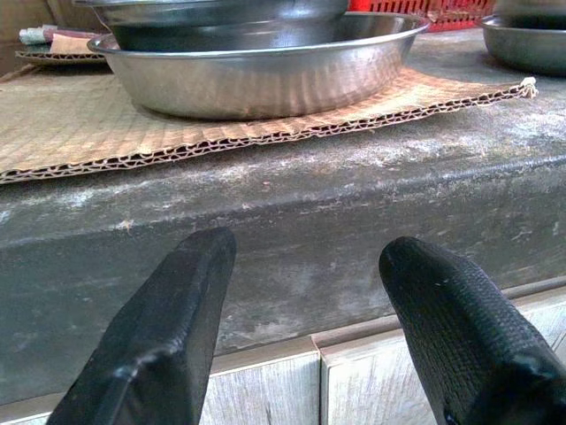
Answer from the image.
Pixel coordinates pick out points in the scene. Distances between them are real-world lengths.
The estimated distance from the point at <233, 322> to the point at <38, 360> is 75 millimetres.
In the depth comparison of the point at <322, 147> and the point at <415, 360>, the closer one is the point at <415, 360>.
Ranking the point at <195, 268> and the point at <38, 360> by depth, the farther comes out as the point at <38, 360>.
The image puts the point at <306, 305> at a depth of 155 millimetres.
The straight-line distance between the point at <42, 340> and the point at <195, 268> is 99 millimetres.
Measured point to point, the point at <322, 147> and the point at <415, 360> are 96 millimetres apart.
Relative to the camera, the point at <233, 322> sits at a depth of 151 millimetres.
